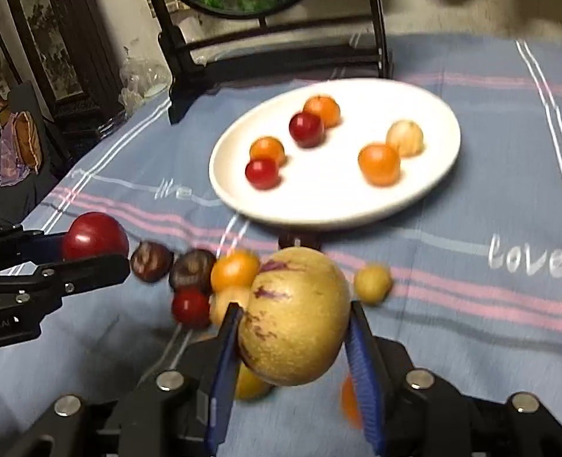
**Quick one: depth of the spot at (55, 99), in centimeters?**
159.4

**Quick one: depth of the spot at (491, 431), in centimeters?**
5.7

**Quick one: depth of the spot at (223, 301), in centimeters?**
23.3

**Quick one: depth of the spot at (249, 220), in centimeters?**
34.0

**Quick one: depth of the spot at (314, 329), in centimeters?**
9.4

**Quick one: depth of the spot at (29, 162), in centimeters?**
163.8

